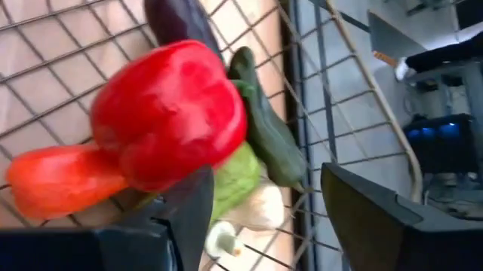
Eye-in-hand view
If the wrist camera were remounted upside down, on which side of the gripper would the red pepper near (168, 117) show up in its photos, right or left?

Right

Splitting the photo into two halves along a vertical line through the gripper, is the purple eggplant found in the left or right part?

Left

